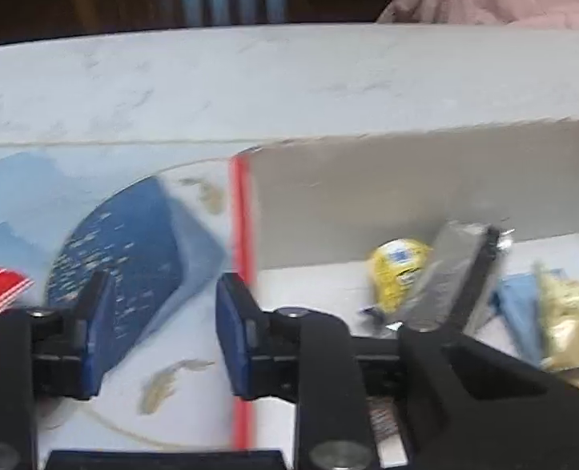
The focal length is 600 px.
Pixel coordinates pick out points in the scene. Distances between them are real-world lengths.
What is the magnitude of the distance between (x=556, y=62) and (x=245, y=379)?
587 millimetres

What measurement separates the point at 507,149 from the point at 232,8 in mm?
2022

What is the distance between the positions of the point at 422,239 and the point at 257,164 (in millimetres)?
135

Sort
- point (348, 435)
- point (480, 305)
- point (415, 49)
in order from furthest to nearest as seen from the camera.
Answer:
point (415, 49) → point (480, 305) → point (348, 435)

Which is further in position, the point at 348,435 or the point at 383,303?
the point at 383,303

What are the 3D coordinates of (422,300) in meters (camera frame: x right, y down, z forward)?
(0.076, 0.038, 0.334)

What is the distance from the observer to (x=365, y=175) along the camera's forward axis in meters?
0.36

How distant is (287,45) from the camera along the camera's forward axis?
600 mm

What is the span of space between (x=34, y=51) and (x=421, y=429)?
26.12 inches

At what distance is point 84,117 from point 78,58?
0.11m

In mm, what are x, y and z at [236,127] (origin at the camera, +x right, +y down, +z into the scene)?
(-46, -94, 516)

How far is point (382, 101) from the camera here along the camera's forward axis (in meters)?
0.53

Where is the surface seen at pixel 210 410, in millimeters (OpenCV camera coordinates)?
(-44, 107, 349)

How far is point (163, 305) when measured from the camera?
1.310ft

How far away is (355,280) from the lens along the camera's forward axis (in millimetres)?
406

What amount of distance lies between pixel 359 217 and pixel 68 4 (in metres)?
2.28

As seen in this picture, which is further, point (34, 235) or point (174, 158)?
point (174, 158)

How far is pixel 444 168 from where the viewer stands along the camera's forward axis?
36.3 cm

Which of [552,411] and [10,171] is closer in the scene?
[552,411]

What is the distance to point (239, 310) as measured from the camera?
0.364ft

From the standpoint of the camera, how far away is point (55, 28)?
2.08 m

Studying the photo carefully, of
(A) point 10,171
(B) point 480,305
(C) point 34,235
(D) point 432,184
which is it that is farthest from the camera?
(A) point 10,171

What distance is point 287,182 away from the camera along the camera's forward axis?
356mm
